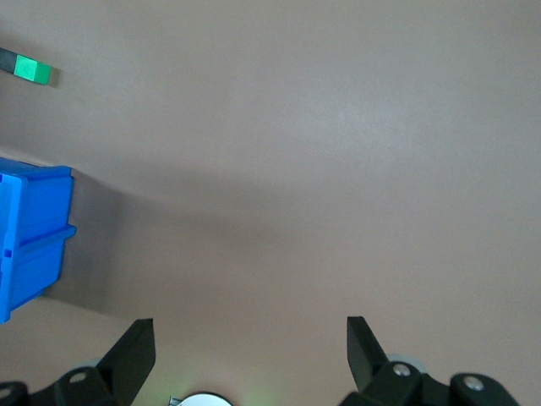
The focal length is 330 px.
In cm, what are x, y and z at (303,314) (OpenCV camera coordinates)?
(6.2, 21.8, 64.7)

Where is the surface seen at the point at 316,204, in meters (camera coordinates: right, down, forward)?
(0.082, 0.000, 0.607)

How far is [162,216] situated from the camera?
24.94 inches

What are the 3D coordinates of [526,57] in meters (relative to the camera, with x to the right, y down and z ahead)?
(0.420, -0.242, 0.537)

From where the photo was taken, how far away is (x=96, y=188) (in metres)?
0.63

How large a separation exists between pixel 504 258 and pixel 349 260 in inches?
11.14

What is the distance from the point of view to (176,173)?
24.29 inches

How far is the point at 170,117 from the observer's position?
1.967 ft

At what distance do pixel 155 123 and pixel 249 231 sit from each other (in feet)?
0.87

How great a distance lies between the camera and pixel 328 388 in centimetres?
67.2

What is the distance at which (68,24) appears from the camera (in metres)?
0.58

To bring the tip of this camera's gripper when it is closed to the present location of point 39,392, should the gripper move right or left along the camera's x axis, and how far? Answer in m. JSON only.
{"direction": "left", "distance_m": 0.065}

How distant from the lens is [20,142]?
0.63 m

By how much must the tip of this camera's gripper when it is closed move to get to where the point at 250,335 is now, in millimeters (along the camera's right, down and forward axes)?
(-34, 207, 500)

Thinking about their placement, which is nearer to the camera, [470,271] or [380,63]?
[380,63]

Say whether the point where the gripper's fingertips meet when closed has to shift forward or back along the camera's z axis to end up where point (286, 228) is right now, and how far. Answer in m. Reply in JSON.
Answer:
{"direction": "forward", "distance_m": 0.456}

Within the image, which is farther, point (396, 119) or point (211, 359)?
point (211, 359)

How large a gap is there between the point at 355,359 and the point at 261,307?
539 millimetres

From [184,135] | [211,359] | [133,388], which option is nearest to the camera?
[133,388]

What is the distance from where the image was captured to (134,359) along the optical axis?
0.13m

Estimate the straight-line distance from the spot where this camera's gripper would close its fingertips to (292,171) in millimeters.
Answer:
455

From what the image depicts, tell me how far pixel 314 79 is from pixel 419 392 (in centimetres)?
54.8

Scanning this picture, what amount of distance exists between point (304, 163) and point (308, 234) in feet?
0.44

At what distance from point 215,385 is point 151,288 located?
0.25 meters

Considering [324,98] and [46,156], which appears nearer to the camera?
[324,98]

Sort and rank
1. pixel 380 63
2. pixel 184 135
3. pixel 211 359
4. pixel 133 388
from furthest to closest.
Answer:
pixel 211 359
pixel 184 135
pixel 380 63
pixel 133 388

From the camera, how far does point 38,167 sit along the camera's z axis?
623 millimetres
